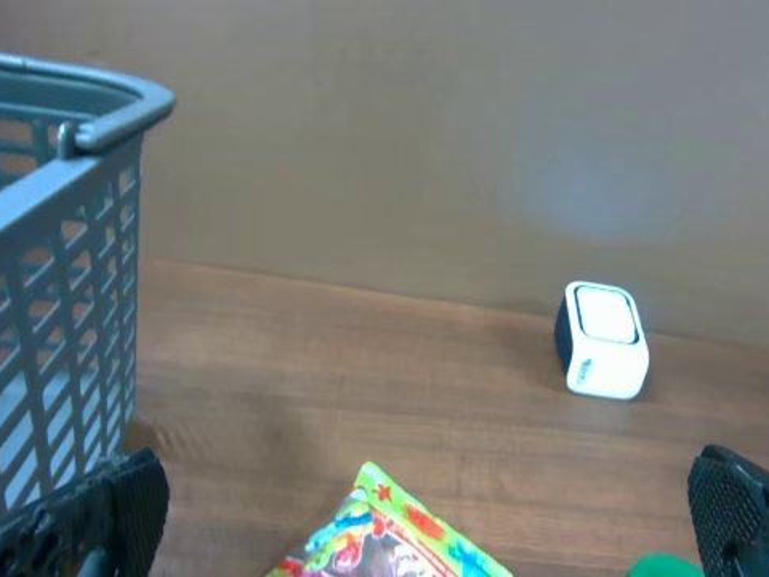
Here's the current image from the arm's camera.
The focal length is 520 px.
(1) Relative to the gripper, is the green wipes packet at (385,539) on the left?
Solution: Yes.
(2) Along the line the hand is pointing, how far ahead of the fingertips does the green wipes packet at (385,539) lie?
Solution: I'd say 18.2cm.
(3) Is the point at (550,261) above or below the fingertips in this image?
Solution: The point at (550,261) appears above the fingertips in the image.
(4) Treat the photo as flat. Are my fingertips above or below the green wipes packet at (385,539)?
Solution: The fingertips appear above the green wipes packet at (385,539) in the photo.
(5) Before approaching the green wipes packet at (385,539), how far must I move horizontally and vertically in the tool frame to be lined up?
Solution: Move the gripper 3.4cm to the left and 24.9cm down.
